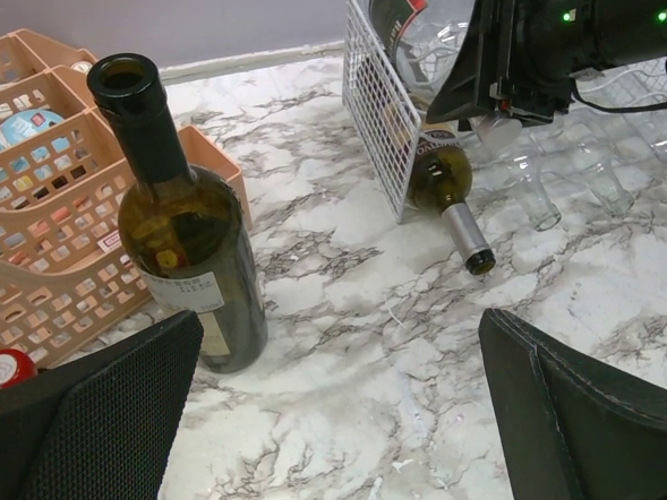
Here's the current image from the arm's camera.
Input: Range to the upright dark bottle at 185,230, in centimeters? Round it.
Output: Looks like 28 centimeters.
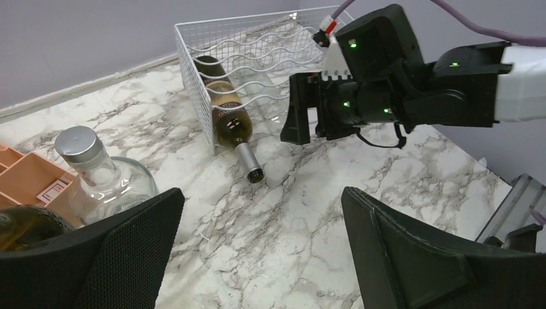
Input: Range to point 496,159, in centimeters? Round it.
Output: Looks like 64 centimeters.
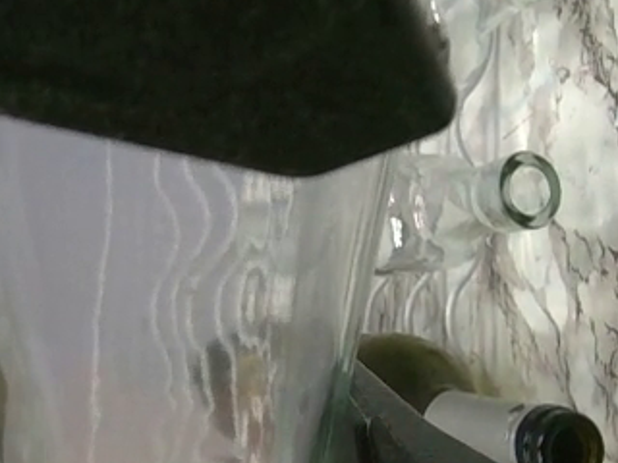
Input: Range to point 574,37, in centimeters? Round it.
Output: Looks like 38 centimeters.
